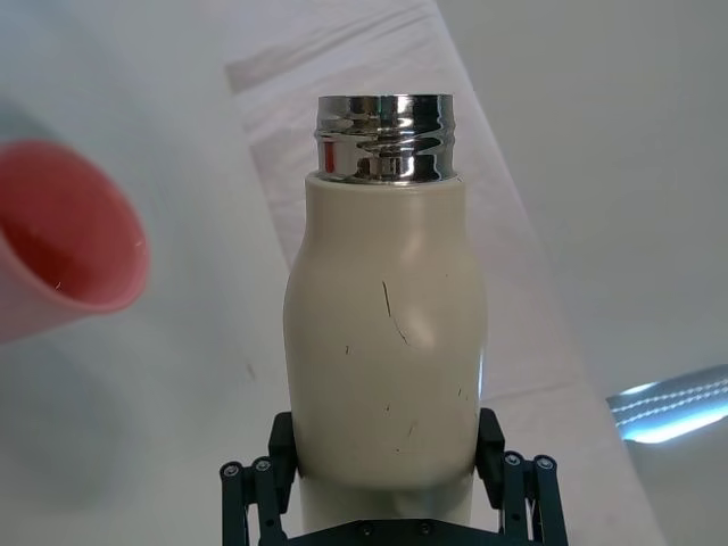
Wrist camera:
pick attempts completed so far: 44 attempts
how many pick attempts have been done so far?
44 attempts
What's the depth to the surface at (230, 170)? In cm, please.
about 53 centimeters
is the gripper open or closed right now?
it's partly open, with its fingers on either side of a bottle.
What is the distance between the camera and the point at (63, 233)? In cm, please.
about 19 centimeters
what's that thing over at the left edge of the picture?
it's a pink cup, partly cut off by the edge.
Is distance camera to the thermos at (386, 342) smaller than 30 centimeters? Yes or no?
yes
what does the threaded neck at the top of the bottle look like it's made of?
shiny metal
